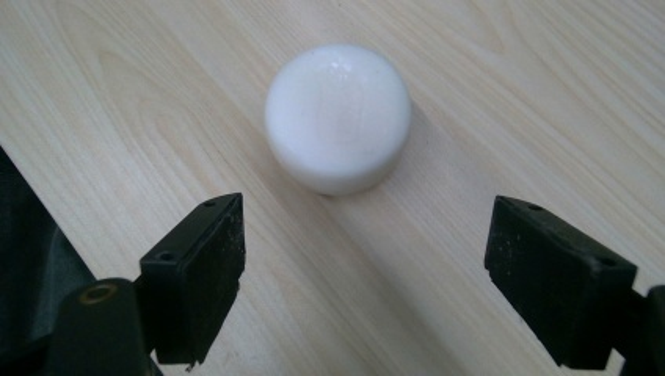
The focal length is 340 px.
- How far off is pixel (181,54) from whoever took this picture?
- around 19 centimeters
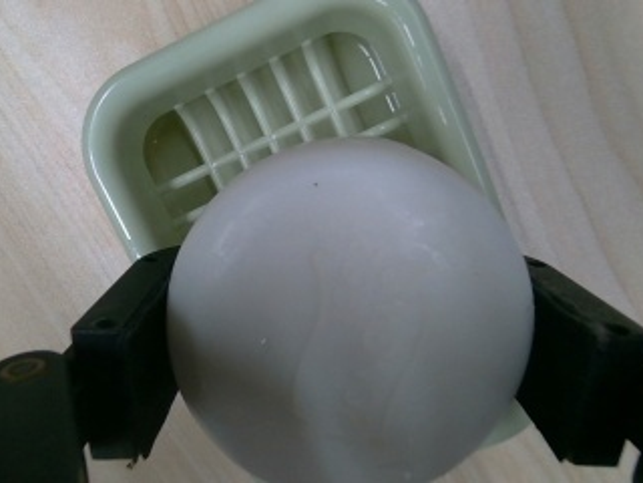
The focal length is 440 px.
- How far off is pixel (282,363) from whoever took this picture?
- around 7 centimeters
